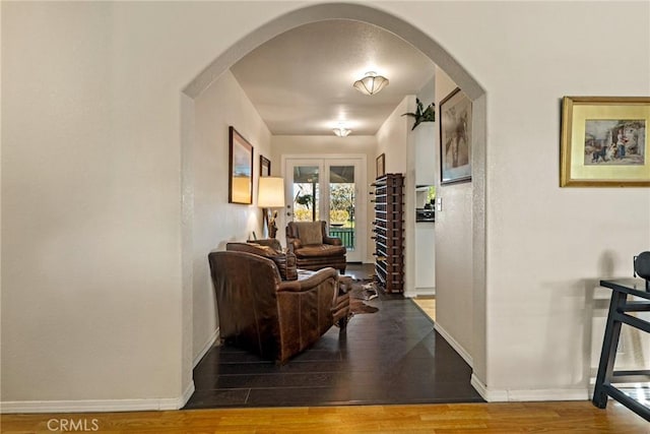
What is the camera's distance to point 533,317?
6.87 ft

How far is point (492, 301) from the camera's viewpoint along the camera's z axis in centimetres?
208

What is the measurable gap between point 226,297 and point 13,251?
1347mm

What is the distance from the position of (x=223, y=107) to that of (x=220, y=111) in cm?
12

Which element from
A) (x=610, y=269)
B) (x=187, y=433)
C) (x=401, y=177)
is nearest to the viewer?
(x=187, y=433)

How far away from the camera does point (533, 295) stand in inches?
82.4

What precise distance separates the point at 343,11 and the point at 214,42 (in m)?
0.76

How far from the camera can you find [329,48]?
10.2 feet

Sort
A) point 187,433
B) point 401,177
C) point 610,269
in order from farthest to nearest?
point 401,177 > point 610,269 > point 187,433

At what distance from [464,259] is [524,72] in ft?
4.34

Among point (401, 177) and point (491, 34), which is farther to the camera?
point (401, 177)

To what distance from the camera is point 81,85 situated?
6.48 feet

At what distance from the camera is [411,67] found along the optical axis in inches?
139

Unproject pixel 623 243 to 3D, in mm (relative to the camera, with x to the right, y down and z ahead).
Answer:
(1747, 155, 2090)

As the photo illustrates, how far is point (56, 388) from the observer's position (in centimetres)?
199

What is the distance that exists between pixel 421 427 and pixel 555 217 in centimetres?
140

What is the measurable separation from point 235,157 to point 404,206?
2.20 metres

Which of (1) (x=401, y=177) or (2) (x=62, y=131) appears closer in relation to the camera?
(2) (x=62, y=131)

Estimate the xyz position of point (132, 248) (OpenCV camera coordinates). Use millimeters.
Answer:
(-1078, 176, 1997)

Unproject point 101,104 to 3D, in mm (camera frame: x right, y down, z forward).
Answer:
(-1241, -625, 1977)

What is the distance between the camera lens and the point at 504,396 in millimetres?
2076

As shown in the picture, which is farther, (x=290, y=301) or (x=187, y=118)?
(x=290, y=301)

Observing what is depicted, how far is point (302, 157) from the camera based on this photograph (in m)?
7.12
